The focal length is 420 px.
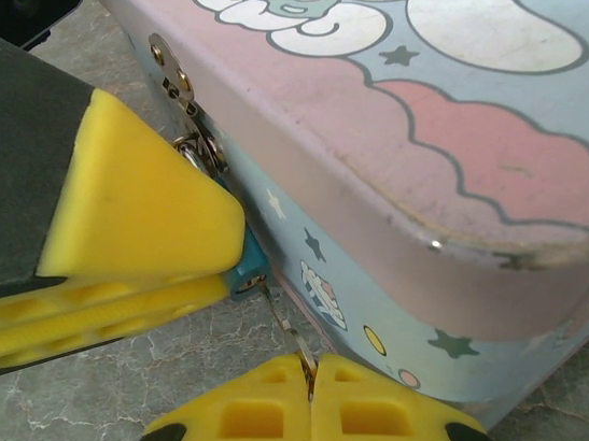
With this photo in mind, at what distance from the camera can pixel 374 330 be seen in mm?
76

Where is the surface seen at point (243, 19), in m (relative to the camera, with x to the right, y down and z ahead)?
(-0.010, -0.039, 0.082)

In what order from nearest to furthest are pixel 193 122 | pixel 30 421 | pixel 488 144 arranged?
pixel 488 144, pixel 193 122, pixel 30 421

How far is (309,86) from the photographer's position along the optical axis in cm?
6.5

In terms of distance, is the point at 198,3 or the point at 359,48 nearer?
the point at 359,48

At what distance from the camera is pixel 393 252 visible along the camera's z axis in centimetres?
5.3

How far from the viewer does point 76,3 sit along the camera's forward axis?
0.473ft

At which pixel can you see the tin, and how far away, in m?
(449, 158), 0.052 m

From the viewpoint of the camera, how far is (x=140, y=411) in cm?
16.6

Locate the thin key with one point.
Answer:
(286, 327)

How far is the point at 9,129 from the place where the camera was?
0.070 m

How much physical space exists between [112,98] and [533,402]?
13.2 centimetres

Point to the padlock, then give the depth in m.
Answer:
[248,267], 0.095 m

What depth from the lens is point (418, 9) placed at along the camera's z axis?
0.072 meters

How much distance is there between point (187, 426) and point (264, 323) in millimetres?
101

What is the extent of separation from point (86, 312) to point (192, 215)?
0.032m

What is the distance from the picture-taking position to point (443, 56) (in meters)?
0.063

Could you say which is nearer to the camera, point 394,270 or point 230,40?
point 394,270

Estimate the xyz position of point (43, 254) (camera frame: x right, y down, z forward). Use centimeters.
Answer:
(-3.7, 0.5, 6.4)

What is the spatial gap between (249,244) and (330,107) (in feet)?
0.145
